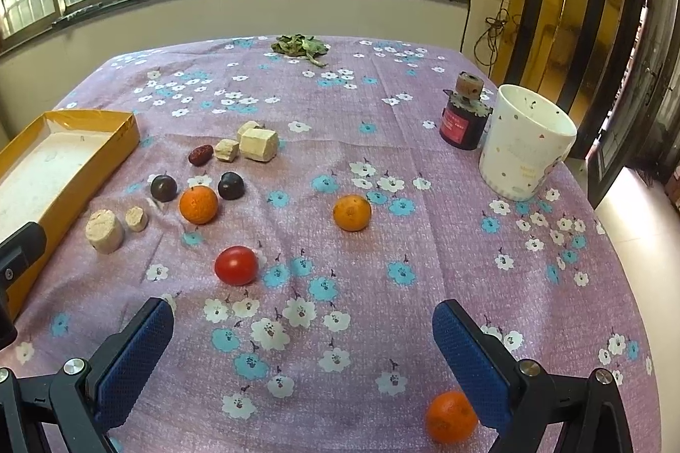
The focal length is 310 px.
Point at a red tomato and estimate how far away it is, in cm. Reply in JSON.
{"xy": [237, 264], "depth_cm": 21.6}
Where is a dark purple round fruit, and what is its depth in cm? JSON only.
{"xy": [165, 187], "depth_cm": 28.1}
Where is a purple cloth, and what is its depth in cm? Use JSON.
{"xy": [299, 426], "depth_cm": 15.9}
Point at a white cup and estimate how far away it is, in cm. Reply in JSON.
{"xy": [531, 134], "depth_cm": 22.6}
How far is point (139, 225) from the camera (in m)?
0.260
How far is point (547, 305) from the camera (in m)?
0.200
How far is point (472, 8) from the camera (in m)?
1.021
